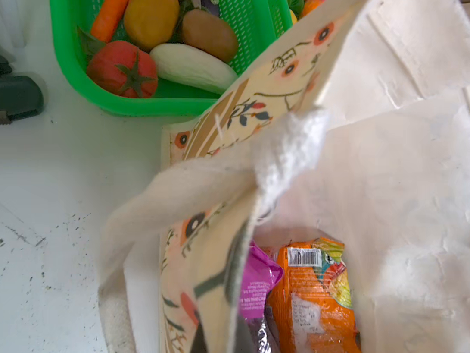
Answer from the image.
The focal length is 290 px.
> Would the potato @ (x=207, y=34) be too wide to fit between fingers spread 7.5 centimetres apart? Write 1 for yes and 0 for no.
0
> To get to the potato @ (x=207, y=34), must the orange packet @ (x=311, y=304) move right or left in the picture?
Left
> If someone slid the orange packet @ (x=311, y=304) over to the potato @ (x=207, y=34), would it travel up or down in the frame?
Up
